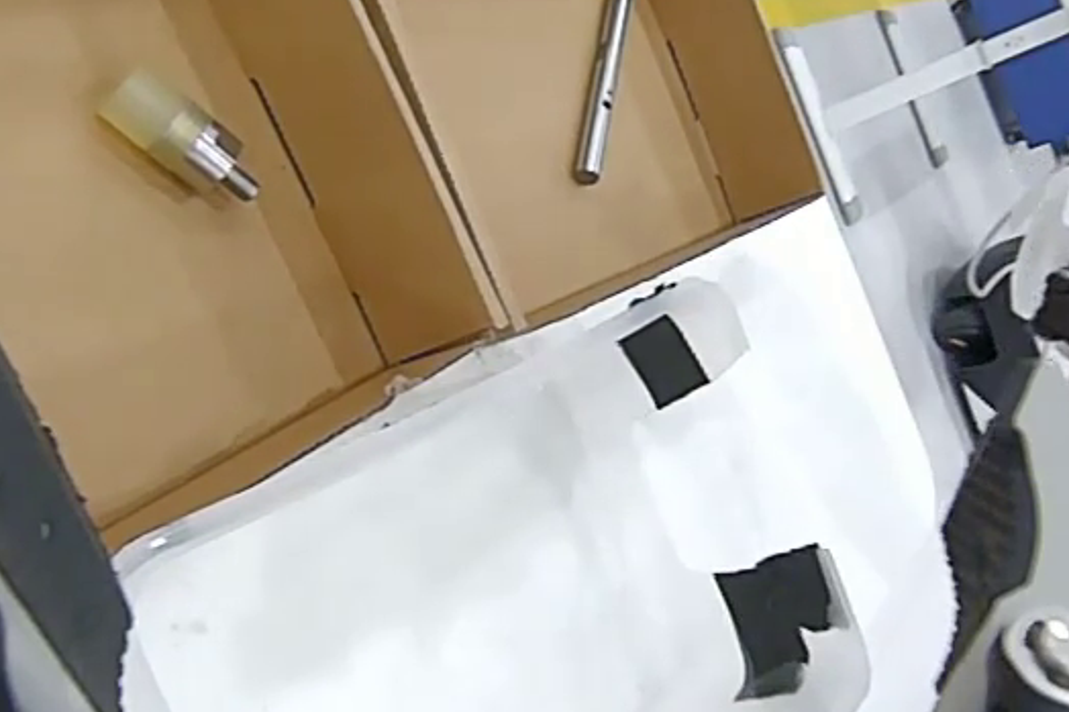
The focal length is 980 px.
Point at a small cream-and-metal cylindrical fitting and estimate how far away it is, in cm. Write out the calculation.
Pixel: (172, 139)
Opposite edges: (113, 92), (257, 191)
Span in pixels = √((257 - 113)² + (191 - 92)²) = 175 px
Actual span ≈ 6.0 cm
Depth = focal length × actual span / span in pixels = 980 × 6.0 / 175 = 33.6 cm
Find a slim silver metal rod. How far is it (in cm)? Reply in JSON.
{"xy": [602, 88], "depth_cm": 54.5}
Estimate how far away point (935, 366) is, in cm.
235.1
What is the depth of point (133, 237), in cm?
33.9
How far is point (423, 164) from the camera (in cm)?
35.8
